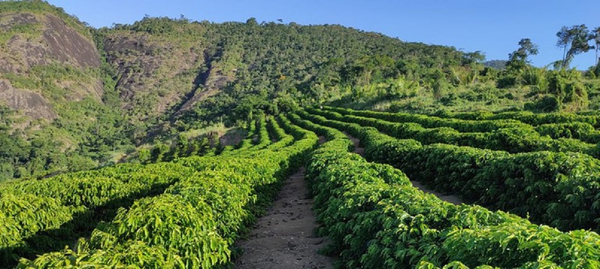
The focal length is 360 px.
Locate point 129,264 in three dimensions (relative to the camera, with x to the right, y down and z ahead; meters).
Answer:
(-1.83, 1.40, 3.90)

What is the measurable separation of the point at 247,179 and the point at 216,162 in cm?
315

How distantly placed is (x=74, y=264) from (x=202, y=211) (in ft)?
8.61

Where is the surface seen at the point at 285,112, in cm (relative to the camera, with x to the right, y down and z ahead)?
(-270, -407, 6706)

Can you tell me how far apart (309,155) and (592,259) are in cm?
1364

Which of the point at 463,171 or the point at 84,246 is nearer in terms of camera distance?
the point at 84,246

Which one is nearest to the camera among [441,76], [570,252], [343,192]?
[570,252]

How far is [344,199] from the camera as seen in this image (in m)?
6.87

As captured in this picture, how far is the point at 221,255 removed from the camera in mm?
5605

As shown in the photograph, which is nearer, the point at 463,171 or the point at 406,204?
the point at 406,204

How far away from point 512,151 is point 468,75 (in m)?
33.8

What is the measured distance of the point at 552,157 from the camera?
7.84 metres

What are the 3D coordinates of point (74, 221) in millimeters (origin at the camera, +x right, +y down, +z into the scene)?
(-5335, 2059, 8586)

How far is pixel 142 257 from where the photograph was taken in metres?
3.99

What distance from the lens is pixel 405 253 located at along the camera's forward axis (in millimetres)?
4301

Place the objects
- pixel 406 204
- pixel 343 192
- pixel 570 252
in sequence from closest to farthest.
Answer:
1. pixel 570 252
2. pixel 406 204
3. pixel 343 192

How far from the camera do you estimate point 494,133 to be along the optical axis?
14.5 meters

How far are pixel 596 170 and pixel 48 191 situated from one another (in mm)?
13956

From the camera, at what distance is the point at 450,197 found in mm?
11102

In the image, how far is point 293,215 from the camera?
440 inches

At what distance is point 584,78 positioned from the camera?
3200 centimetres

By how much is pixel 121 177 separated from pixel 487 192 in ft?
35.8

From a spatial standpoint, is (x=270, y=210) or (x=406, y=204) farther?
(x=270, y=210)
